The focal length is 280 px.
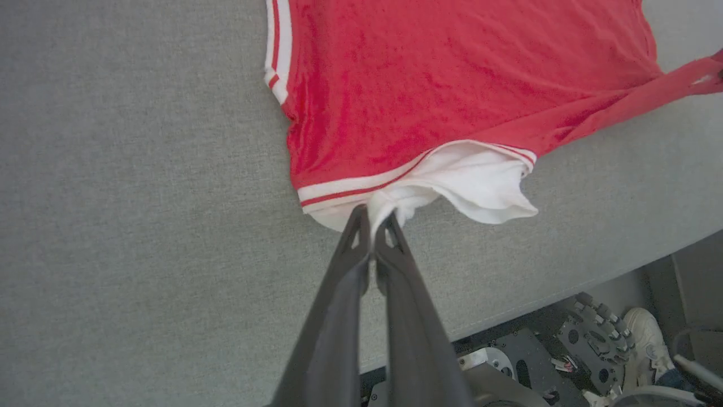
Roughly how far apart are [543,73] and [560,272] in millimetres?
187

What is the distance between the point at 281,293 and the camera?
18.9 cm

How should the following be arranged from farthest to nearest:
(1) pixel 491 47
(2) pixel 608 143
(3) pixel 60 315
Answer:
(2) pixel 608 143 > (1) pixel 491 47 > (3) pixel 60 315

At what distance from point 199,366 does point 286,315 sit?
6.4 centimetres

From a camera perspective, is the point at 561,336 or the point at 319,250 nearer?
the point at 319,250

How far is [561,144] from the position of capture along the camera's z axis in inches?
9.62

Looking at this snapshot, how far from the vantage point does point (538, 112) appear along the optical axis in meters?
0.241

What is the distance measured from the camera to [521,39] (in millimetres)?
249

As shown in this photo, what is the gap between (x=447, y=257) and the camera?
0.221 meters

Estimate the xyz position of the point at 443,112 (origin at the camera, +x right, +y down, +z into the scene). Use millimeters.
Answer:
(67, -66, 221)

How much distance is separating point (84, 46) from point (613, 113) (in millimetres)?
435

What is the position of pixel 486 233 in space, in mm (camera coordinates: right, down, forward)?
(107, 33, 231)

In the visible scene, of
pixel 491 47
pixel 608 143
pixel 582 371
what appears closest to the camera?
pixel 491 47

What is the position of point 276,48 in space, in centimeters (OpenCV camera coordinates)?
(-6.0, -10.4, 19.6)

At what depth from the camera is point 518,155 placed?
0.548ft

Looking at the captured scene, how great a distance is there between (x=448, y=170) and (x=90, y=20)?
10.04 inches

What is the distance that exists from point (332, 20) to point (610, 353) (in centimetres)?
67.6

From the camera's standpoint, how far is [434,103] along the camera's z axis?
220 millimetres

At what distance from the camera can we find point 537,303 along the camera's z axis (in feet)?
0.798

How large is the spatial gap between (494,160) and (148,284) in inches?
8.93

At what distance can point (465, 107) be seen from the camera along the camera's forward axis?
0.742ft

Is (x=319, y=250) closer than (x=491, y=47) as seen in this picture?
Yes

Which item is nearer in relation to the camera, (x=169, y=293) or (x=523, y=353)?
(x=169, y=293)
